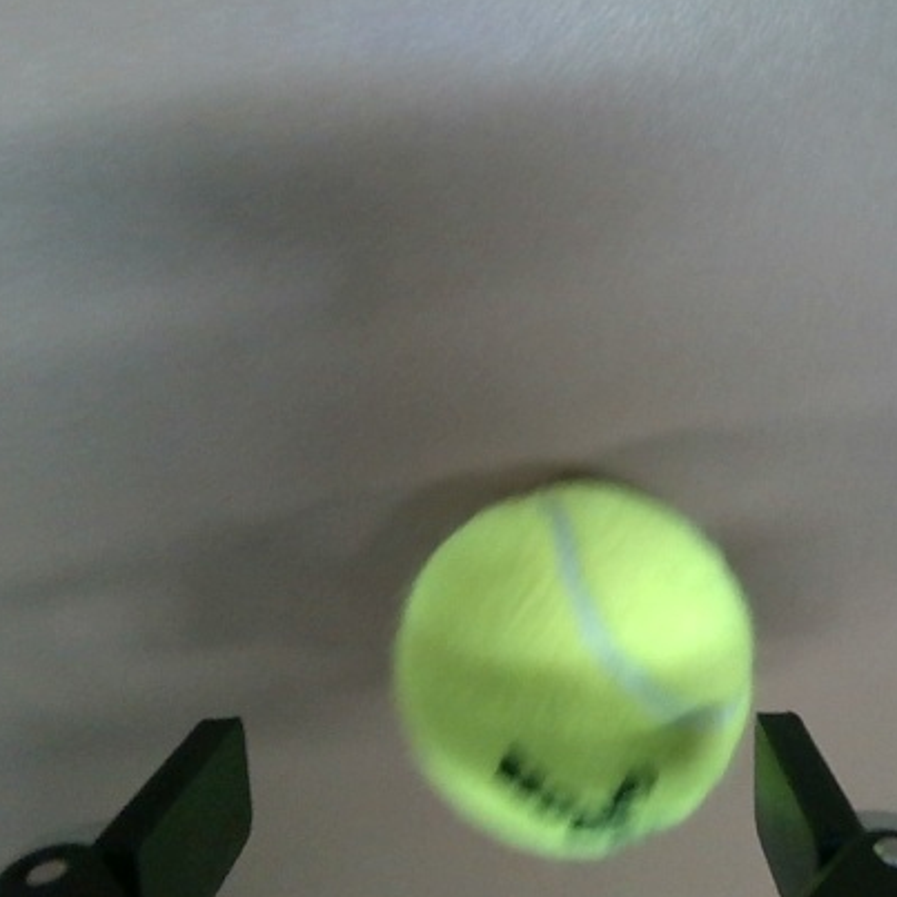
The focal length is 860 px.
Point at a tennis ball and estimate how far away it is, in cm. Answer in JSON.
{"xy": [577, 631], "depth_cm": 13.6}
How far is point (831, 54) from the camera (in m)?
0.15
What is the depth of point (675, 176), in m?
0.16
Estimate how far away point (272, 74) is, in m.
0.15
